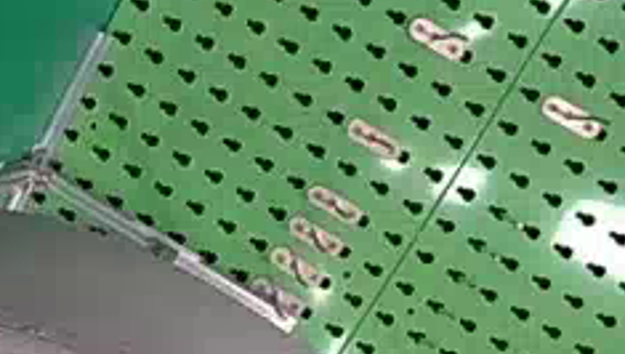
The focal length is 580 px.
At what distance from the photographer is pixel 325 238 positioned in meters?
0.79

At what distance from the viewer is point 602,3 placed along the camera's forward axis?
782 mm

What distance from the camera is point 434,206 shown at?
795mm

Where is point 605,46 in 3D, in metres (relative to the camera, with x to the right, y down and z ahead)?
(0.372, -0.170, 0.814)

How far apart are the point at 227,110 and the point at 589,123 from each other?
46.3 centimetres

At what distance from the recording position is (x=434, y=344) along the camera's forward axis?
0.82 metres

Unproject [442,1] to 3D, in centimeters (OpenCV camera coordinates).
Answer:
(16.6, -23.0, 78.6)

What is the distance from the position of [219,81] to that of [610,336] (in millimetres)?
619

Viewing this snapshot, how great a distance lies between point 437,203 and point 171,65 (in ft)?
1.30

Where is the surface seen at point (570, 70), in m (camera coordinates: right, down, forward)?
(0.321, -0.135, 0.789)

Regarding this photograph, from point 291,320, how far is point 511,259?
1.014 ft

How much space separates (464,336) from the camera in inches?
32.24

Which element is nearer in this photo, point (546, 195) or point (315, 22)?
point (315, 22)

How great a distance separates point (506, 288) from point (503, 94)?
256mm

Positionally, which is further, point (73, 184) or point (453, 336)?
point (453, 336)

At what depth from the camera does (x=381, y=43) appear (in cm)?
76.3

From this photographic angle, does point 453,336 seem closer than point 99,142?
No

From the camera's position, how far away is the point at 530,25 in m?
0.78

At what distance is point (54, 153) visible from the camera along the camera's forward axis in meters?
0.74

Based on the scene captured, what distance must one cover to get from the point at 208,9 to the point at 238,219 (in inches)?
11.09

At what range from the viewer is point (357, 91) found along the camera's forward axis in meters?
0.80
